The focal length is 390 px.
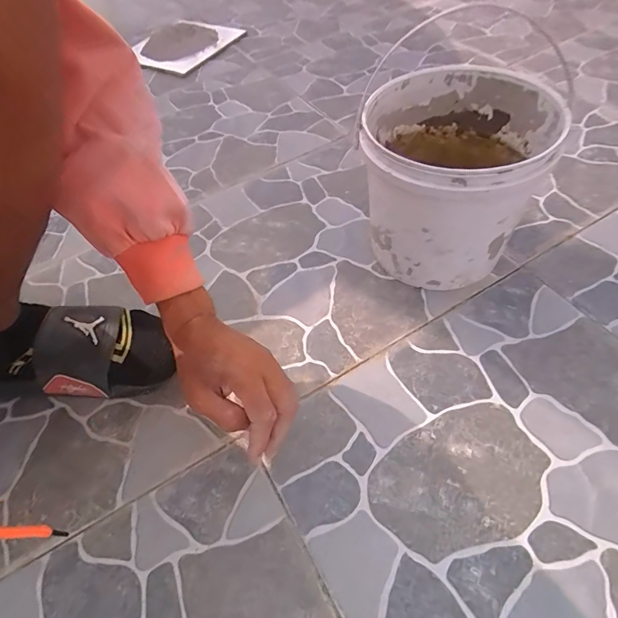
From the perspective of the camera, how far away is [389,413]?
16.56 inches

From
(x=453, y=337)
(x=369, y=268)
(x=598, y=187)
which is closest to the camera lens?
(x=453, y=337)

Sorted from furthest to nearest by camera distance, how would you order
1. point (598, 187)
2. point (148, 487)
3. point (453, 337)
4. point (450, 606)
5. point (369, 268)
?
point (598, 187), point (369, 268), point (453, 337), point (148, 487), point (450, 606)

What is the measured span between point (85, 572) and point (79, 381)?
18.5cm

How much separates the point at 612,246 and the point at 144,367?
0.618 meters

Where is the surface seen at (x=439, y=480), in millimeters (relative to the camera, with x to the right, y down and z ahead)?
(125, 164, 378)

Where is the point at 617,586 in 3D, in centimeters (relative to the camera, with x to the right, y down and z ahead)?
(24.8, 22.3, 31.7)

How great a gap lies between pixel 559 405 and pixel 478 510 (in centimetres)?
14.3

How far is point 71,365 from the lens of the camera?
423 mm

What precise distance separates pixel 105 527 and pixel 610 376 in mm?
539

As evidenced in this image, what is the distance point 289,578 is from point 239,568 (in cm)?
4.6

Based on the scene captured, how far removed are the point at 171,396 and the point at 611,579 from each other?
44.2cm

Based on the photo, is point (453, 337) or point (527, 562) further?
point (453, 337)

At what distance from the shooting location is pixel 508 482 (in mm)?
369

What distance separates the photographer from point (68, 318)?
1.421ft

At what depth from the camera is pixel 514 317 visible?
474mm

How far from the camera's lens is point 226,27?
38.64 inches

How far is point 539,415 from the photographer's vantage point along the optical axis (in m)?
0.404

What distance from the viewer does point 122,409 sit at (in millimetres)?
450

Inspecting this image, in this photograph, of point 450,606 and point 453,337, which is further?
point 453,337

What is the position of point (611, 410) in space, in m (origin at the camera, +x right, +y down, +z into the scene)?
(0.307, 0.103, 0.400)

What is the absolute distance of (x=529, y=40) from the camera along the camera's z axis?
0.951m
